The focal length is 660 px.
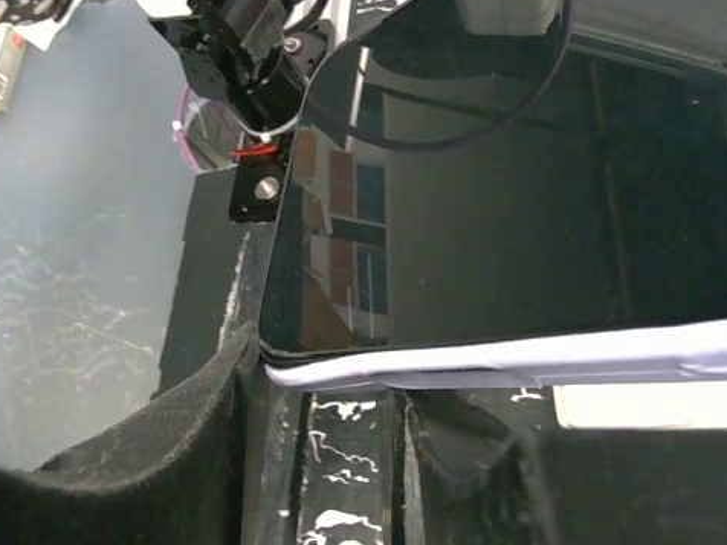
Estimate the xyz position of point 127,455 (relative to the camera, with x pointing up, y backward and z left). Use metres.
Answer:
(-0.021, -0.074, 0.027)

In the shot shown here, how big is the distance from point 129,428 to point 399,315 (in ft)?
0.186

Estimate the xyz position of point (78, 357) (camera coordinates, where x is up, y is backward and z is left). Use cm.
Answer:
(-6.6, -51.2, 22.1)

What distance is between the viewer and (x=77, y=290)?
1.792ft

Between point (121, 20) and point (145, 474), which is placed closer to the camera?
point (145, 474)

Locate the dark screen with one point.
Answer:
(565, 193)

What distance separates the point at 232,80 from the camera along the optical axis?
1.466ft

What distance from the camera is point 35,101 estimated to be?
711 millimetres

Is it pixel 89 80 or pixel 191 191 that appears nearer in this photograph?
pixel 191 191

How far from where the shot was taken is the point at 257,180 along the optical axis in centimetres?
51.6

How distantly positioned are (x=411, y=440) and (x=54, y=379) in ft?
1.627

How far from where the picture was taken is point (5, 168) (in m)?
0.674

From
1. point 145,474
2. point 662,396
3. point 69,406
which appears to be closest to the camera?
point 145,474

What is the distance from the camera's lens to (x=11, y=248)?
61.0cm

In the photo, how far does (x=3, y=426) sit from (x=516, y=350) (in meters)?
0.528

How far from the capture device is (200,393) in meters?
0.100

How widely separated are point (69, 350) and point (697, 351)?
525 millimetres

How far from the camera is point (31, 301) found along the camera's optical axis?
1.851 ft
